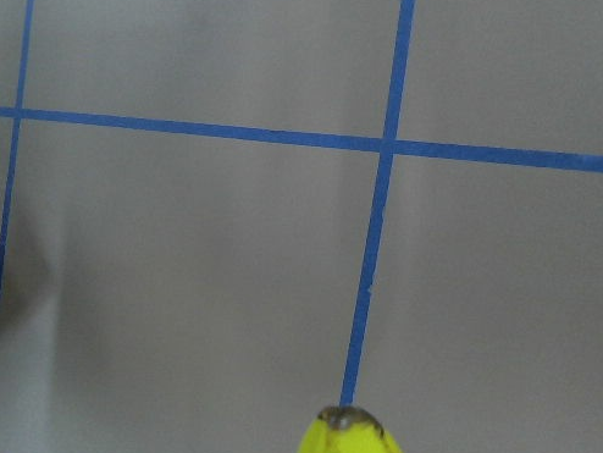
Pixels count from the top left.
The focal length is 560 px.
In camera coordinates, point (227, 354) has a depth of 0.46 m.
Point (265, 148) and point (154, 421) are 0.26 m apart.
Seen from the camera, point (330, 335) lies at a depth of 0.43 m.
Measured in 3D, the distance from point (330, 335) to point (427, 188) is 0.13 m.
